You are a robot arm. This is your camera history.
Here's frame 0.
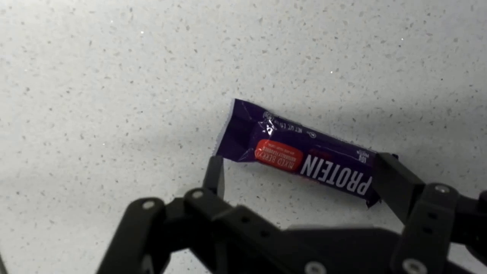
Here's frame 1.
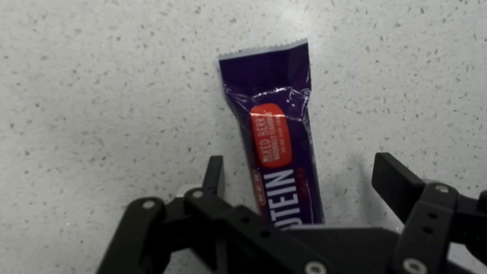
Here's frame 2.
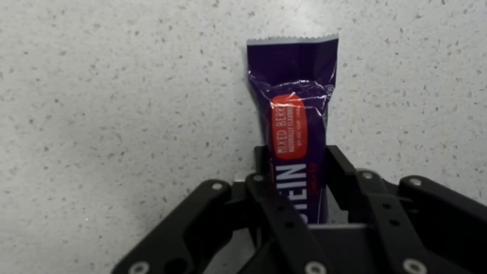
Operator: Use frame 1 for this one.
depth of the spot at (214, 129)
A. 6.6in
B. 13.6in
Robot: A
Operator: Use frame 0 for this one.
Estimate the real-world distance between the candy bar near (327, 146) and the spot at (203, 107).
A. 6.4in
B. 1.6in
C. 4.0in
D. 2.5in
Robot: C
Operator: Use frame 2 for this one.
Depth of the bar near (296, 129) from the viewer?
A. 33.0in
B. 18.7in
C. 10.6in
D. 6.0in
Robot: D
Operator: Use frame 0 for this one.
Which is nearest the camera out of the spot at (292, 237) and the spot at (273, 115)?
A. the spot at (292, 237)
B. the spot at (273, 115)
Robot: A
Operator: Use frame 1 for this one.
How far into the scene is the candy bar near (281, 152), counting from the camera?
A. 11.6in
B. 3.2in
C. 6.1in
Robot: C
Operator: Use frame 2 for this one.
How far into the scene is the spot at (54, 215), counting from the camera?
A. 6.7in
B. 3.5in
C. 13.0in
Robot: A
